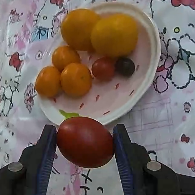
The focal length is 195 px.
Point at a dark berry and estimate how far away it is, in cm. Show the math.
Location: (124, 66)
Edge pixels: (115, 67), (135, 67)
Span in the image = 135 - 115 = 20 px
True span ≈ 2.5 cm
Distance from the camera = focal length × true span / span in the image = 195 × 2.5 / 20 = 24.4 cm
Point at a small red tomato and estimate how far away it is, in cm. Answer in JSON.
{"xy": [103, 68], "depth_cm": 24.5}
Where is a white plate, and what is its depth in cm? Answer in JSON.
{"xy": [147, 35], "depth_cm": 23.2}
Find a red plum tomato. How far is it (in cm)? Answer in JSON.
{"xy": [85, 146], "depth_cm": 10.9}
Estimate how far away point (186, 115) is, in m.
0.17
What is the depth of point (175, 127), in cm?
17.5
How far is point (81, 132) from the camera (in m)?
0.11
